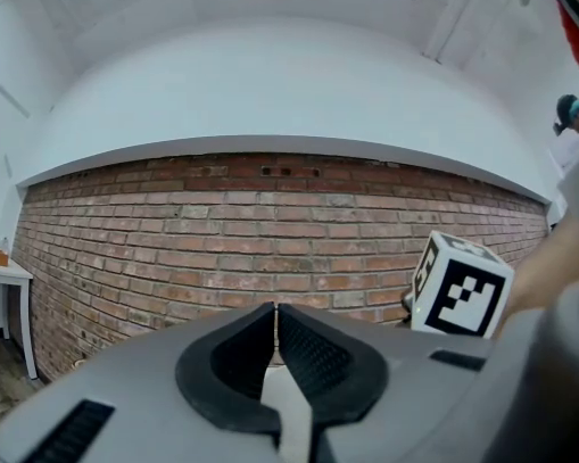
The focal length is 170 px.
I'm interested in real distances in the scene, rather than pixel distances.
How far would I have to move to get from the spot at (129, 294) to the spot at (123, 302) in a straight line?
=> ~4.8 cm
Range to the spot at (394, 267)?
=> ~59.0 cm
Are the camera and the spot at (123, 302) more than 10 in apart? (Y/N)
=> Y
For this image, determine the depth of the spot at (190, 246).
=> ~55.0 cm
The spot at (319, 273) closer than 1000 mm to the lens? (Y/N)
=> Y
